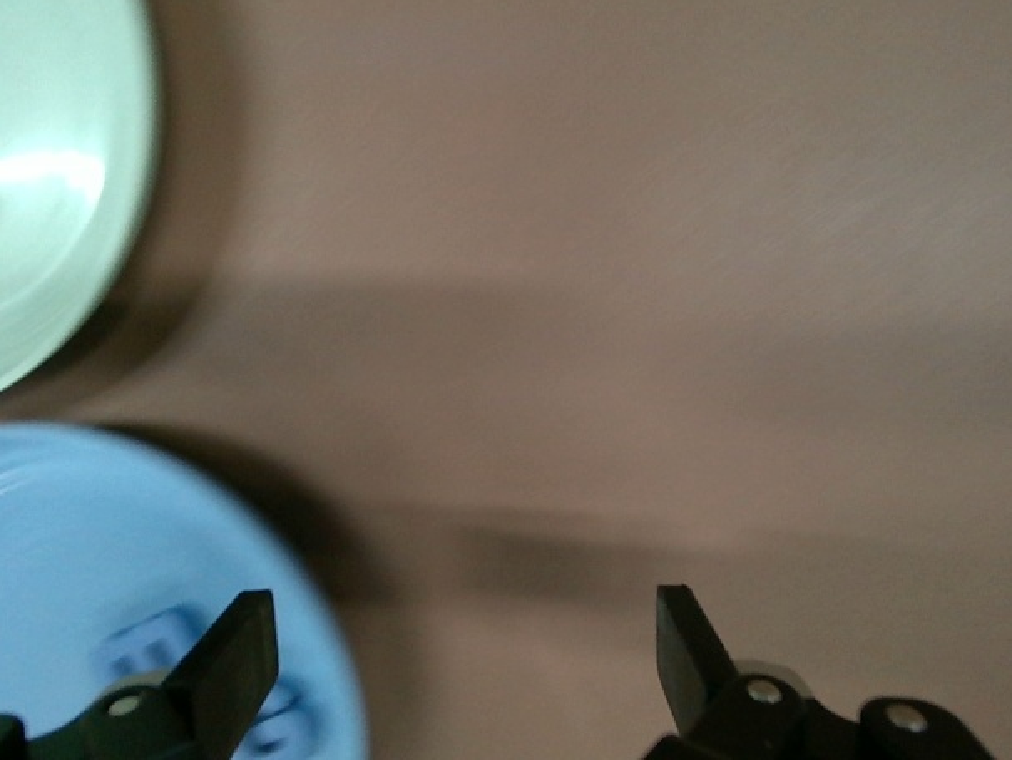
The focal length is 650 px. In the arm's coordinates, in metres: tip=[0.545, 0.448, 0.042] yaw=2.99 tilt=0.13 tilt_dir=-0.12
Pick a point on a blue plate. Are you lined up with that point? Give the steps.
Blue plate: pixel (111, 551)
Where the gripper would land: (494, 527)
Error right in the picture ≈ -0.133 m
Error up in the picture ≈ -0.011 m
Picture right, in the arm's axes = (cos(yaw), sin(yaw)) = (cos(2.99), sin(2.99)) = (-0.989, 0.151)
Picture up, in the arm's axes = (-sin(yaw), cos(yaw)) = (-0.151, -0.989)
Move = error right × picture right + error up × picture up = -0.133 × (-0.989, 0.151) + (-0.011) × (-0.151, -0.989) = (0.133, -0.009) m
Target = tip + move = (0.545, 0.448) + (0.133, -0.009) = (0.678, 0.439) m
Length of the move = √(0.133² + (-0.009)²) = 0.133 m
Lined up (within 0.02 m)? 0.133 ≥ 0.02, so no
